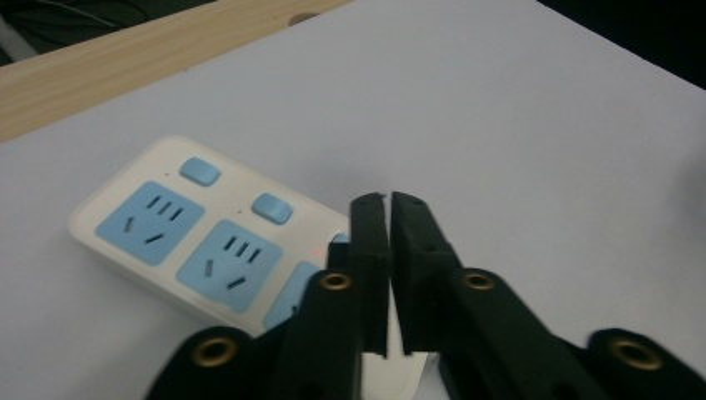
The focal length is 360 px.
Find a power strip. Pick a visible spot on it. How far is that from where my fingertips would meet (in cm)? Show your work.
Where the fingertips would meet: at (383, 224), depth ~ 11.4 cm
Power strip: at (217, 237), depth ~ 16.3 cm
Ahead = object depth - fingertip depth = 16.3 - 11.4 = 4.9 cm
Right of the fingertips ~ -7.1 cm
Down from the fingertips ~ 0.9 cm
Distance = sqrt(ahead**2 + right**2 + down**2) = sqrt(4.9**2 + (-7.1)**2 + 0.9**2) = 8.7 cm
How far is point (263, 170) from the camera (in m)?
0.225
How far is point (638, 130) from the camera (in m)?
0.317
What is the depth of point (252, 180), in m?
0.183
